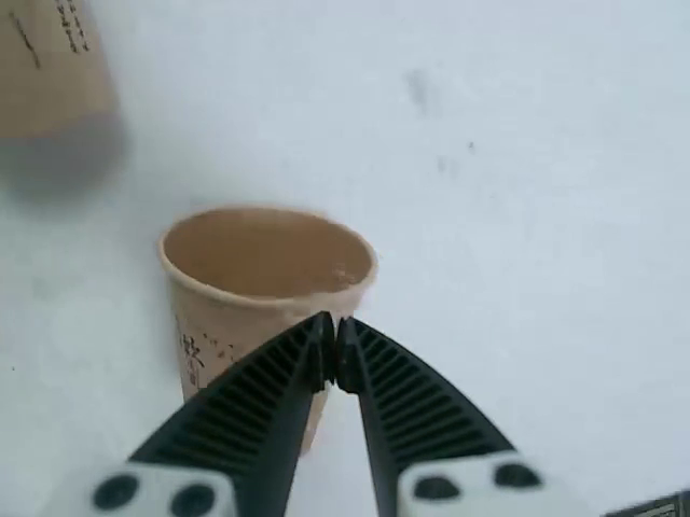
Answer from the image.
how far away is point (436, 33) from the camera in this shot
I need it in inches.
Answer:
It's about 7.5 in away.
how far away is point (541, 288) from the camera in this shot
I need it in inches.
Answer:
It's about 9.0 in away.
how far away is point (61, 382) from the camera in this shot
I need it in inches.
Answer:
It's about 8.6 in away.
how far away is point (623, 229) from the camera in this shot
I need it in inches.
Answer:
It's about 8.8 in away.
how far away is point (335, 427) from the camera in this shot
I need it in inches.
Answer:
It's about 9.5 in away.
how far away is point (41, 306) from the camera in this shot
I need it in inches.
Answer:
It's about 8.2 in away.
